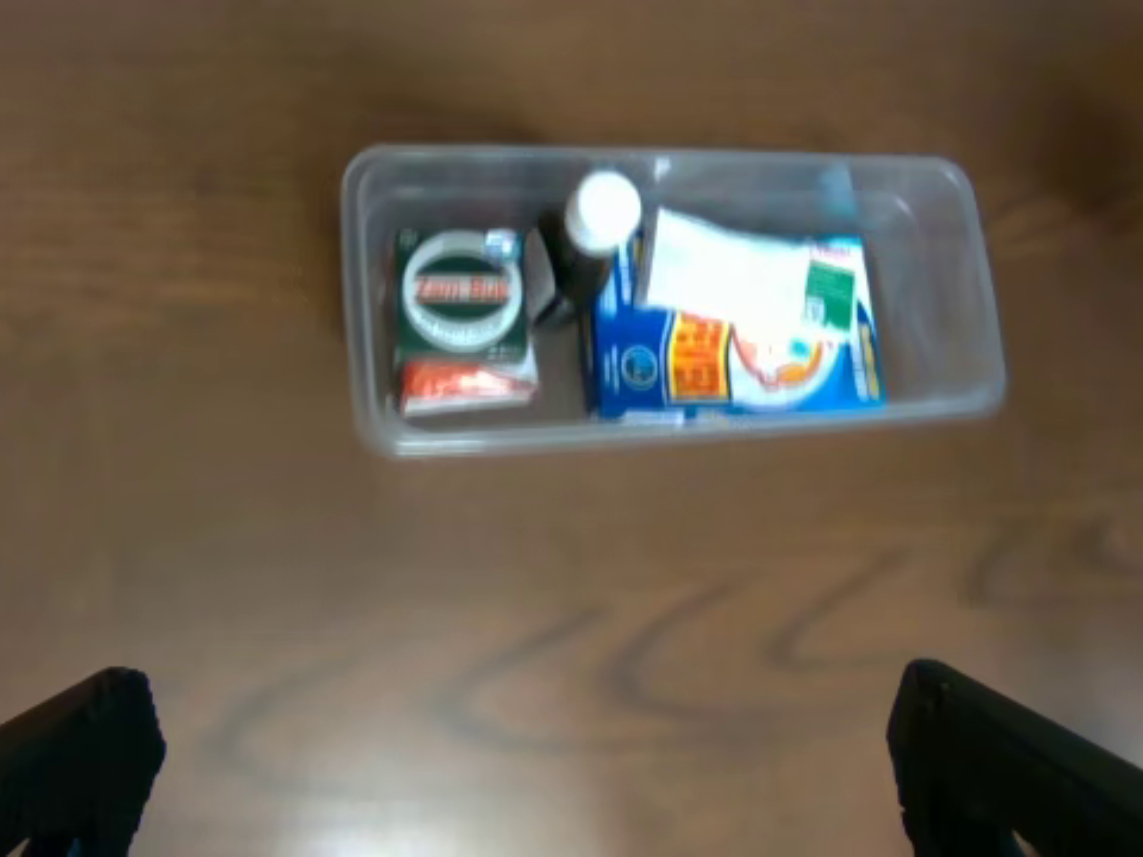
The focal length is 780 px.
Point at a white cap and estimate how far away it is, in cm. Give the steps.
Pixel: (603, 215)
Endpoints: (573, 241), (631, 184)
Size in the image = √((631 − 573)² + (241 − 184)²) = 81 px
True size ≈ 3.4 cm
Depth = focal length × true size ÷ size in the image = 780 × 3.4 ÷ 81 = 32.7 cm
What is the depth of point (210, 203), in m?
0.41
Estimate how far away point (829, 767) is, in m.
0.44
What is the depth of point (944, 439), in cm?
48.6
